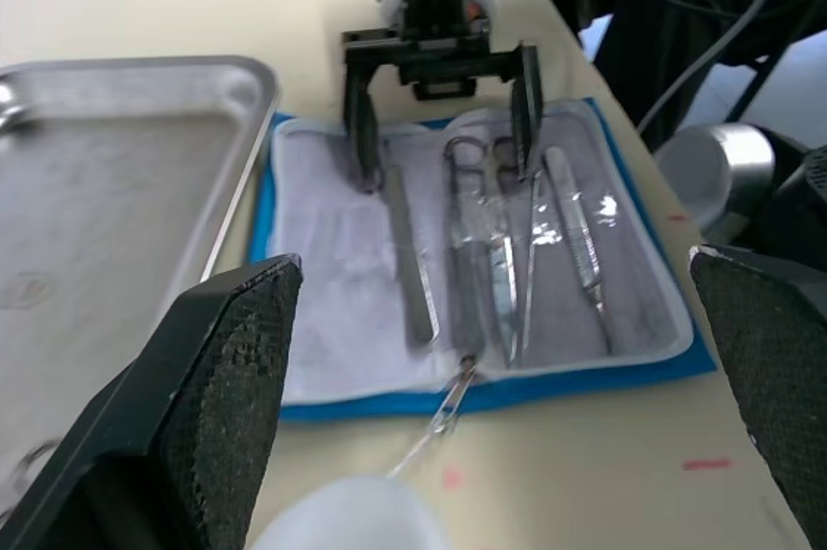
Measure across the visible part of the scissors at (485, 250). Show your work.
True span ≈ 2.5 cm
Endpoints: (456, 253), (513, 248)
Span in the image = sqrt((513 - 456)^2 + (253 - 248)^2) = 57 px
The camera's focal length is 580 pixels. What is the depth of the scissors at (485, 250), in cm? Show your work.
Distance from the camera = focal length * true span / span in the image = 580 * 2.5 / 57 = 25.4 cm
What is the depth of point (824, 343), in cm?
6.7
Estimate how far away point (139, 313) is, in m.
0.250
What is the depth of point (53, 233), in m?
0.291
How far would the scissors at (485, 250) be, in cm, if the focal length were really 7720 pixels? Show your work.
Distance from the camera = focal length * true span / span in the image = 7720 * 2.5 / 57 = 338.6 cm
